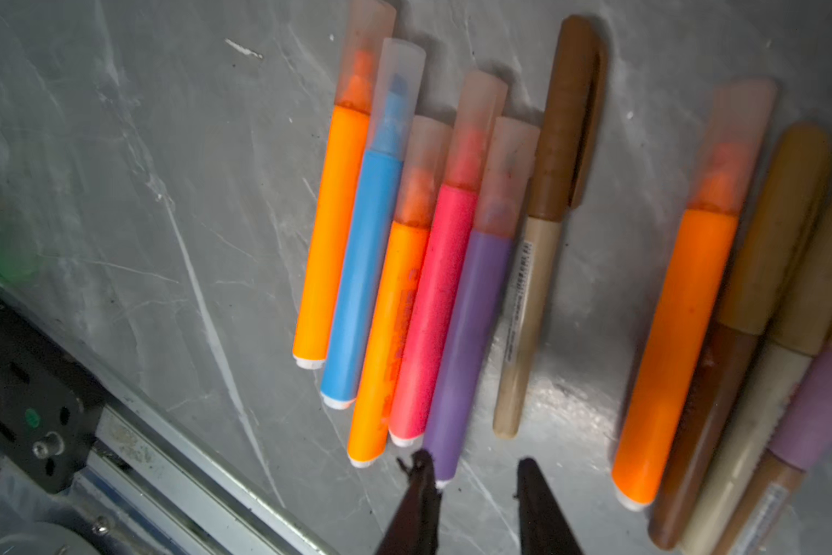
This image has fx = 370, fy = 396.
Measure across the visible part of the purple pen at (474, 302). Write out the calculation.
Actual span ~ 1.6 cm
Edges: (455, 298), (498, 308)
Apparent span = sqrt((498 - 455)**2 + (308 - 298)**2) = 44 px
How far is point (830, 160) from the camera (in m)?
0.107
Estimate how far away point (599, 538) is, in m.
0.146
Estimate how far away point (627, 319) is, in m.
0.132
